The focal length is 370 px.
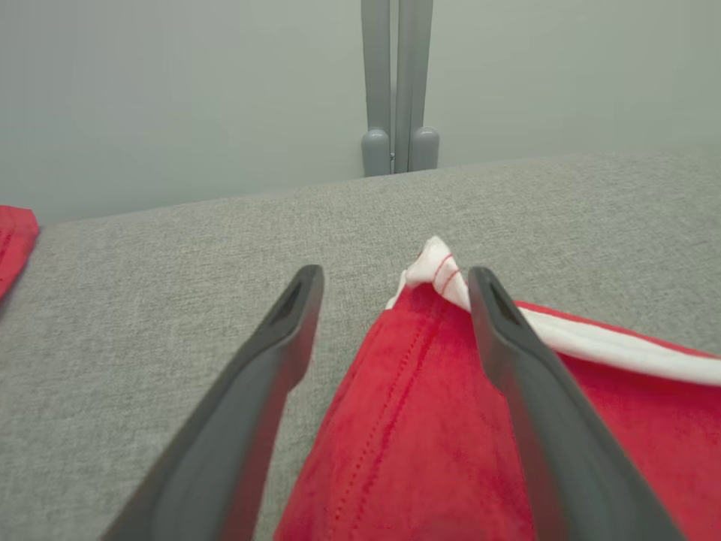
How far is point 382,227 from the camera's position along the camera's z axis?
0.19 metres

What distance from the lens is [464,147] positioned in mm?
521

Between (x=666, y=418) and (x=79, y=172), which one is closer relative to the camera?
(x=666, y=418)

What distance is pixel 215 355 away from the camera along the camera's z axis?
0.460ft

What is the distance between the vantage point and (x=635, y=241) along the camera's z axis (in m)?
0.17

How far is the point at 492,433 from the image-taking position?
106 millimetres

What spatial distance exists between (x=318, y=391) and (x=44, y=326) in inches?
4.77

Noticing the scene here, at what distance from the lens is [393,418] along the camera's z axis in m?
0.11

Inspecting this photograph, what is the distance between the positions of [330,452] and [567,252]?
0.448 ft

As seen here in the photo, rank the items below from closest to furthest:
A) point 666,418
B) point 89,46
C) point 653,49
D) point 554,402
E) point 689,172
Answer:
point 554,402 < point 666,418 < point 689,172 < point 89,46 < point 653,49

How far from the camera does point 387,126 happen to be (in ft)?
1.61

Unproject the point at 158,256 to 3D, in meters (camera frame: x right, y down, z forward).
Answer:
(-0.098, -0.007, 0.182)

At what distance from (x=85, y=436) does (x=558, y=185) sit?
248 millimetres

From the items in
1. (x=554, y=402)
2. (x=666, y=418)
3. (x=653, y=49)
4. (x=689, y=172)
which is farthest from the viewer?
(x=653, y=49)

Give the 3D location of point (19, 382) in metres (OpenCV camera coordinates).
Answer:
(-0.126, 0.042, 0.138)

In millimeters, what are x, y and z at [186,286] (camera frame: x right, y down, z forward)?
(-77, 7, 166)

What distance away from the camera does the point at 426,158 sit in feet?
1.72

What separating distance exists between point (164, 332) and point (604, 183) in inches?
9.57

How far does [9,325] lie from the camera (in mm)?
157

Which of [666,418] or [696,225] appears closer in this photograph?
[666,418]

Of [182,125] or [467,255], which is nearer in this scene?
[467,255]

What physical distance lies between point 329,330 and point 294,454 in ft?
0.15

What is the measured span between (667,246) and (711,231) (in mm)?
34
